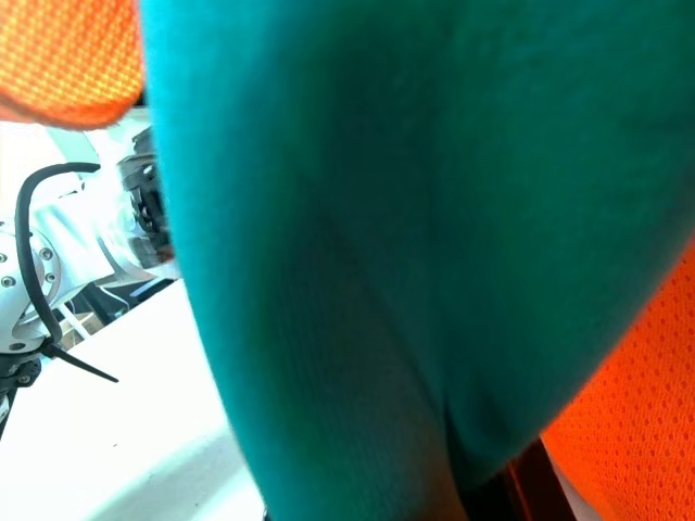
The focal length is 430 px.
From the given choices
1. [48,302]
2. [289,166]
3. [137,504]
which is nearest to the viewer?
[289,166]

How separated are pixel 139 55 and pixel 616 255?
0.090m

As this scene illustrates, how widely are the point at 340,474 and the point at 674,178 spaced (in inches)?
2.51

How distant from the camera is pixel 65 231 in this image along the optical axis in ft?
0.722

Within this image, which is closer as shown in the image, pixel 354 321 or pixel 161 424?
pixel 354 321

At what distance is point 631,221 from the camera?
62mm

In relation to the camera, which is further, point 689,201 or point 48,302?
point 48,302

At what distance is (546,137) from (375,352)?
0.038 meters

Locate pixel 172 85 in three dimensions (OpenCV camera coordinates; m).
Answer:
(-0.020, -0.021, 0.052)

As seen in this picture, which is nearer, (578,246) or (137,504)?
(578,246)

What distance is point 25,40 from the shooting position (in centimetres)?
7.9

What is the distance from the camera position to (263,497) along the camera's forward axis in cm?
6.2

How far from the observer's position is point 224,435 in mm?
375

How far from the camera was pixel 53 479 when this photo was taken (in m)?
0.420

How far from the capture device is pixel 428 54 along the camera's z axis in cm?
5.5

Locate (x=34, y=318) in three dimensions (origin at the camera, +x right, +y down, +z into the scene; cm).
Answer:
(-15.9, 3.0, 22.0)

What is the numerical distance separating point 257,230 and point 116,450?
467 mm

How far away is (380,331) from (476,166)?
0.088ft

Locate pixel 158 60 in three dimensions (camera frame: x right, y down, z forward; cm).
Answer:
(-2.1, -2.3, 5.0)

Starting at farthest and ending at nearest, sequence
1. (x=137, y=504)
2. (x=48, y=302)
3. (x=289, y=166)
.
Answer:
(x=137, y=504) > (x=48, y=302) > (x=289, y=166)

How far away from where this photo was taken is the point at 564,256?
6.3cm

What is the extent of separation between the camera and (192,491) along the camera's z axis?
327 mm

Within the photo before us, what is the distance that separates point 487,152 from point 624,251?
26mm
